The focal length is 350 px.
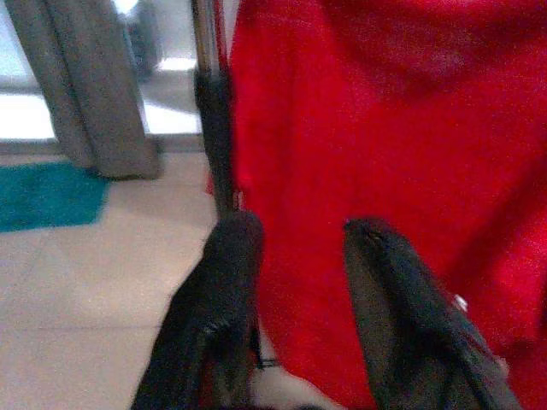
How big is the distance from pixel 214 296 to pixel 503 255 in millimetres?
259

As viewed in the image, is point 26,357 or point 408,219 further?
point 26,357

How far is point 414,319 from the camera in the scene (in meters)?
0.061

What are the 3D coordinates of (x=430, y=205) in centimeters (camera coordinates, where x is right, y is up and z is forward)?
(12.4, -0.1, 28.0)

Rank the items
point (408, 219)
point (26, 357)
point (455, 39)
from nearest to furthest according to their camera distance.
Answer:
point (455, 39) → point (408, 219) → point (26, 357)

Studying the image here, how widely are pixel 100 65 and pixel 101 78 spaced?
3.6cm

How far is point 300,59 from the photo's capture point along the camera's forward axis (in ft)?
0.935

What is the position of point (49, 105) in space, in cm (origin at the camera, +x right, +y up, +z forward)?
(-66.9, 29.3, 101.5)

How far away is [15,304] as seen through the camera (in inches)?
37.42

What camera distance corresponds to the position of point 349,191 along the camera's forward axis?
1.087 feet

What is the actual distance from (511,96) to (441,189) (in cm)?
8.1

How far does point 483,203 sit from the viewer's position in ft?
0.825

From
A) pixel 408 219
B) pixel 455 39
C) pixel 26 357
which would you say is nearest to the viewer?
pixel 455 39

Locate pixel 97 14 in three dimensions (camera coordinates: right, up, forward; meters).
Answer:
(-0.458, 0.485, 0.879)

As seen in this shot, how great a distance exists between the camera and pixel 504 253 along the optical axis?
0.251 meters

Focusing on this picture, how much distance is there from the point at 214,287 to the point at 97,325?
101.2cm

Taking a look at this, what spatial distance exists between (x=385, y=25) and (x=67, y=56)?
98.8 cm

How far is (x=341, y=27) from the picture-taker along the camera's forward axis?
9.86 inches

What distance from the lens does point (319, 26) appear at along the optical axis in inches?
10.30

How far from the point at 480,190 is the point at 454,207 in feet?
0.083

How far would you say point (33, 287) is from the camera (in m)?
0.987
